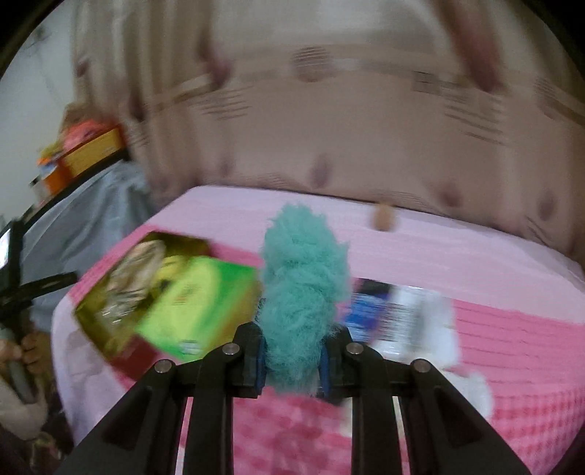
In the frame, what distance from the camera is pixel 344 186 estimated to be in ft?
1.523

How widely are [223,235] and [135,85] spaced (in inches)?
22.93

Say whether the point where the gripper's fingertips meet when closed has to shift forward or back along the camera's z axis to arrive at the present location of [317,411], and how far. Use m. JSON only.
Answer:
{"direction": "forward", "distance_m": 0.047}

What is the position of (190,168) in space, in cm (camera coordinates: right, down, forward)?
(-34.1, -26.4, 66.9)

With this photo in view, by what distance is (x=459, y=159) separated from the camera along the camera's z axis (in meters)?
0.300

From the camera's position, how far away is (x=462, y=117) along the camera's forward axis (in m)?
0.253

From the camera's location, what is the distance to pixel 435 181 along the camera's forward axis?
0.358m

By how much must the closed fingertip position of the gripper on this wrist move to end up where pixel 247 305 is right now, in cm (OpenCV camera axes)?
(-5.4, 3.2, 12.7)

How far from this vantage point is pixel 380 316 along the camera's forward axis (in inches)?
9.44

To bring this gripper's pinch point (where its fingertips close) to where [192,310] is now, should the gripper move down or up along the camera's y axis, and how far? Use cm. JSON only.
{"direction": "down", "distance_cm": 2.9}

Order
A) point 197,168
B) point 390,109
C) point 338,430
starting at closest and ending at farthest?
point 338,430 < point 390,109 < point 197,168

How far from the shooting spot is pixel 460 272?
0.283m

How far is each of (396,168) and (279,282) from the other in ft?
1.327

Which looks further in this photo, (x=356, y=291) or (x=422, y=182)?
(x=422, y=182)

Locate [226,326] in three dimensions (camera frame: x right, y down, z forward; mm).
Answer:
(-68, 81, 215)

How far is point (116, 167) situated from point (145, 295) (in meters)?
0.805

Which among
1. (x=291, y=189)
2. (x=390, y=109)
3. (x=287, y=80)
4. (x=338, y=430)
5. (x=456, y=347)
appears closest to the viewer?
(x=338, y=430)

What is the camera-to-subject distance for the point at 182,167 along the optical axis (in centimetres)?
64.1

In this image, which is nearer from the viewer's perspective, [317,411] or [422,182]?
[317,411]

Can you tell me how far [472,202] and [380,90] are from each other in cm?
27.7

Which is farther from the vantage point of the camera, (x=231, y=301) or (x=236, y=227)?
(x=236, y=227)

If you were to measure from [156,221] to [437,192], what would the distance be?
2.198 ft

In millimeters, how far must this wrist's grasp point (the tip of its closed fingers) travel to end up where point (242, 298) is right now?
128

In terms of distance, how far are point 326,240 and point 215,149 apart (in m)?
0.601

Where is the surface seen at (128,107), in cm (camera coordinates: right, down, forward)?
(-51.9, -44.5, 46.6)

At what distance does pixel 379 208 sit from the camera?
37.7 centimetres

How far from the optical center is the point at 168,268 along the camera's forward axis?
31.4 centimetres
